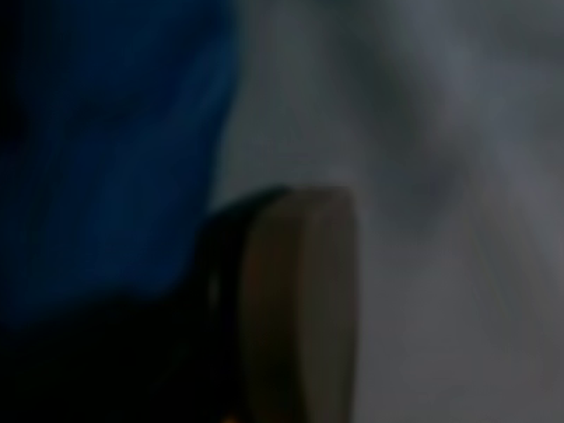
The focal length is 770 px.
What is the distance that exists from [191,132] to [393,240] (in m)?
0.050

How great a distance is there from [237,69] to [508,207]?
70 millimetres

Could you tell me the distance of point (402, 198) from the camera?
0.180 metres

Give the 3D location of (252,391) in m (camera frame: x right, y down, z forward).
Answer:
(-0.003, 0.020, 0.086)

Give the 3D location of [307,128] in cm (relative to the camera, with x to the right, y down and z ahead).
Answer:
(0.7, -1.9, 18.3)

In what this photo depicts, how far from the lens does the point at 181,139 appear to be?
0.177 meters

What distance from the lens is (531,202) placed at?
17.8cm

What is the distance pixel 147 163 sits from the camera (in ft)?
0.565

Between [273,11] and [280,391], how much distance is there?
0.117m

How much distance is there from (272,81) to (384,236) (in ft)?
0.141

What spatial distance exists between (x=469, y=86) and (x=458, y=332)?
5.9 centimetres

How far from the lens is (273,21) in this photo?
184 millimetres

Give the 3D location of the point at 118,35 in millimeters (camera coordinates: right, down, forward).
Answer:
(-31, -34, 167)

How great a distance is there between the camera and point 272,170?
18.3cm

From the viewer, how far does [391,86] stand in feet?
0.595

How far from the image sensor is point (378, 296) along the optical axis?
0.180 meters

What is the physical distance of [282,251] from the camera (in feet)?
0.283
